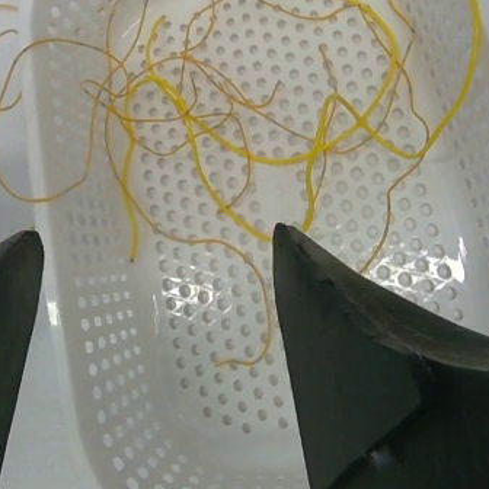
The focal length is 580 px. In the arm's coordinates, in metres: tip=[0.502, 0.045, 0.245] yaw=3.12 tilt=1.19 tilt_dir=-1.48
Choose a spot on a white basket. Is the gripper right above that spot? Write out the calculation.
White basket: pixel (181, 432)
Where the gripper would land: (260, 298)
Offset right in the picture ≈ -0.050 m
Offset up in the picture ≈ -0.075 m
Picture right, in the arm's axes = (cos(yaw), sin(yaw)) = (cos(3.12), sin(3.12)) = (-1.000, 0.022)
Picture up, in the arm's axes = (-sin(yaw), cos(yaw)) = (-0.022, -1.000)
Move = offset right · picture right + offset up · picture up = -0.050 · (-1.000, 0.022) + (-0.075) · (-0.022, -1.000) = (0.052, 0.074) m
Goal = tip + move = (0.502, 0.045) + (0.052, 0.074) = (0.554, 0.119) m
Length of the move = √(0.052² + 0.074²) = 0.090 m
Lined up (within 0.02 m)? 0.090 ≥ 0.02, so no
